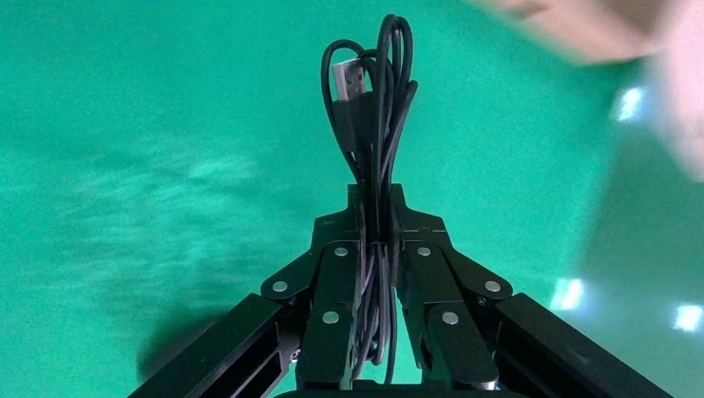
How far from the camera would you say the spot at pixel (198, 130) is?
[A] 15.9 centimetres
[B] 9.7 centimetres
[C] 26.1 centimetres
[D] 5.9 centimetres

C

Which is the more faraway one, the spot at pixel (391, 137) or the spot at pixel (512, 104)?
[A] the spot at pixel (512, 104)
[B] the spot at pixel (391, 137)

A

Check: the spot at pixel (578, 125) nearer than 14 centimetres to camera?
[A] No
[B] Yes

A

